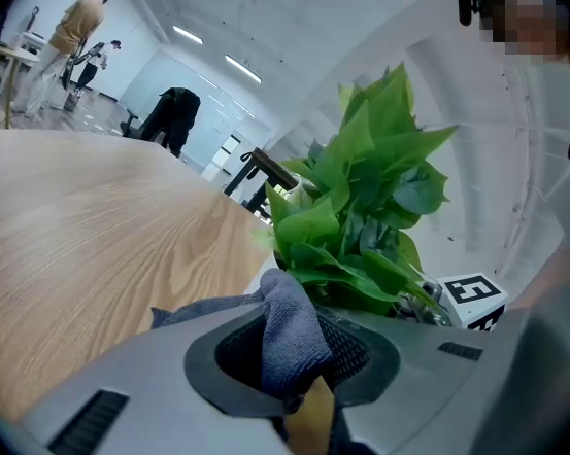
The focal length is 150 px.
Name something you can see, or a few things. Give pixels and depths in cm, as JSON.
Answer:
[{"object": "grey cloth", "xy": [288, 319], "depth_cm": 8.3}]

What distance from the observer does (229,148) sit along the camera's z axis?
15.597 feet

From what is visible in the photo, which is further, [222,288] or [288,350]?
[222,288]

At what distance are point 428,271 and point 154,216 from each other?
6420mm

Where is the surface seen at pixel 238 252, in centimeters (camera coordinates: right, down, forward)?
(-9.7, 5.3, 31.8)

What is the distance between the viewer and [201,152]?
13.465ft

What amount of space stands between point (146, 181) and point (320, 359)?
40.5 centimetres

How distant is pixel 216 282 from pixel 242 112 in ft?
17.750

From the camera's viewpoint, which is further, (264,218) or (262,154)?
(264,218)

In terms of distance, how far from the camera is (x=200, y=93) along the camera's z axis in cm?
326.6

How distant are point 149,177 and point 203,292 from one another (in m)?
0.305

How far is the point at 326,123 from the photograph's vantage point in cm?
388.0

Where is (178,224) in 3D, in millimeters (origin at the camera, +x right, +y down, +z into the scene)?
(-184, -5, 241)

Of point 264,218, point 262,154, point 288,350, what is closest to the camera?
point 288,350

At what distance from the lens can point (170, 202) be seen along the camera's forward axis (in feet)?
0.905

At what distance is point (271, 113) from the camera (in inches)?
163.95

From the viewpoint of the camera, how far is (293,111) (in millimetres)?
3963

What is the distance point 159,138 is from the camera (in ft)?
4.249
